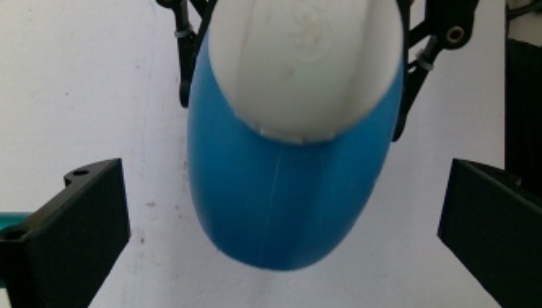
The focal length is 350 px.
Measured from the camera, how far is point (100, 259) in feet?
0.270

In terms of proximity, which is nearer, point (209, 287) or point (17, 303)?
point (17, 303)

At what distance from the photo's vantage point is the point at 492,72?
30.1cm

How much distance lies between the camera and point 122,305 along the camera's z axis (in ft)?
0.958

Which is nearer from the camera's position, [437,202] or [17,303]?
[17,303]

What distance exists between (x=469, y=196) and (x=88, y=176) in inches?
3.78

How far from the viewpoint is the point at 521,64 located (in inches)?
16.18

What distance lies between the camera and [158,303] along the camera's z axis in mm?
291

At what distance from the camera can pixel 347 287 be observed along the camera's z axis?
0.934 ft

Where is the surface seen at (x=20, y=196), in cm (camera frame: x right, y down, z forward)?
(-23.0, 3.9, 30.9)

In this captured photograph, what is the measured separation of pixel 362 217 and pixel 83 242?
247mm

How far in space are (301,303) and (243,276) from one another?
53 millimetres

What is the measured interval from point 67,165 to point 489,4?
392 mm

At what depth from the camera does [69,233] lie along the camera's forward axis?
2.72 inches

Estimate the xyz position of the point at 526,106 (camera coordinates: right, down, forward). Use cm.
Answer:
(27.6, -5.1, 39.7)

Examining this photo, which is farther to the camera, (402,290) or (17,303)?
(402,290)

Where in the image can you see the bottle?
(290, 207)

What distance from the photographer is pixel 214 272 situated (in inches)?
11.47
